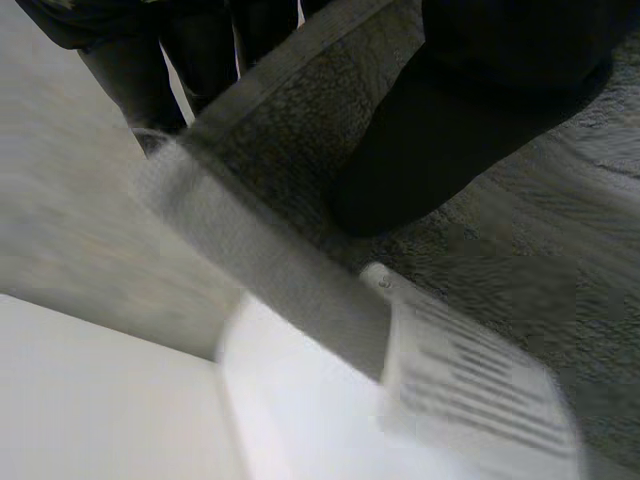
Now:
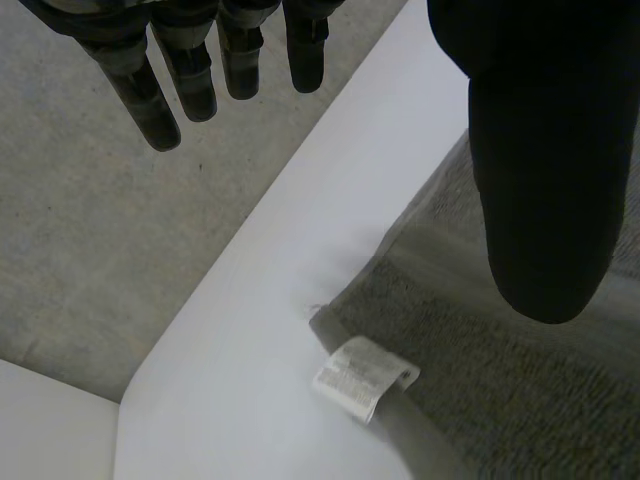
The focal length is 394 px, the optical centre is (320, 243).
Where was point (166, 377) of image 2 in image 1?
[270, 335]
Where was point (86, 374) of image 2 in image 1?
[182, 337]
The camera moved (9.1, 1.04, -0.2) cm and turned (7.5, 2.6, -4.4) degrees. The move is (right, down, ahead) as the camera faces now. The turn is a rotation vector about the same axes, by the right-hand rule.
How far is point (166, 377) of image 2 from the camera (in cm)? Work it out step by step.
In image 1: (270, 335)
Lens distortion: small
Corrected for the turn = (270, 335) rotated by (-7.5, -2.6, 4.4) degrees = (240, 387)
Parallax in x = 240 - 166 = 74 px
Pixels from centre = 240 - 320 = -80 px
Depth = (focal length × move right - pixels from centre × move ahead) / parallax = (394 × 9.1 - (-80) × (-0.2)) / 74 = (3585.4 - 16) / 74 = 3569.4 / 74 = 48.2 cm
